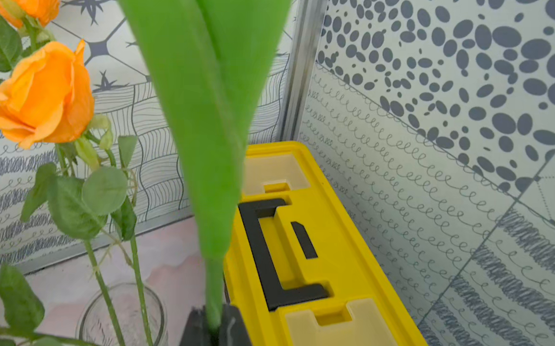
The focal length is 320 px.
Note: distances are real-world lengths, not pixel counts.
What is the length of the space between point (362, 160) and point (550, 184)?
222 mm

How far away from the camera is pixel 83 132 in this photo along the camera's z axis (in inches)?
8.21

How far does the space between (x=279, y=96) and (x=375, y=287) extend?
1.158ft

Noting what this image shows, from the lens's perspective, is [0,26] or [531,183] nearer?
[0,26]

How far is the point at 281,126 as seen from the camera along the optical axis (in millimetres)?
652

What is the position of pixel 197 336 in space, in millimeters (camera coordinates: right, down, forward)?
(-20, 37, 81)

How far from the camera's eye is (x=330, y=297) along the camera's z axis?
36.1 centimetres

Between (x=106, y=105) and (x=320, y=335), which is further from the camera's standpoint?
(x=106, y=105)

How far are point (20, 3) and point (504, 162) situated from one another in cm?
46.6

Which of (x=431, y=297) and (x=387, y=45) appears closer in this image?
(x=387, y=45)

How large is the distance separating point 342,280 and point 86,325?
9.95 inches

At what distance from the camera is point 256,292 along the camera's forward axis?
33.9 cm

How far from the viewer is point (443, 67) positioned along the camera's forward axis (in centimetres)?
39.8

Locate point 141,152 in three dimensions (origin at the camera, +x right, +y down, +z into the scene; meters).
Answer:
(-0.227, -0.032, 0.503)

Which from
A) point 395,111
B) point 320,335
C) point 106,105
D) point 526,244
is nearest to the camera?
point 320,335

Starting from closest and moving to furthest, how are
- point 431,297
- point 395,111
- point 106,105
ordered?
point 106,105, point 395,111, point 431,297

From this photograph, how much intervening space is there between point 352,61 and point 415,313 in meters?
0.358

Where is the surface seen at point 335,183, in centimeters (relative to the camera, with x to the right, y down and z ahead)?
(9.5, 1.3, 61.0)

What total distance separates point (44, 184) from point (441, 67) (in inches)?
16.41

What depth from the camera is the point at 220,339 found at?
0.268 feet

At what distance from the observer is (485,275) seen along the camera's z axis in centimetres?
43.6

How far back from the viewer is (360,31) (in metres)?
0.474

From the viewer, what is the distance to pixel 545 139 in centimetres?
34.6
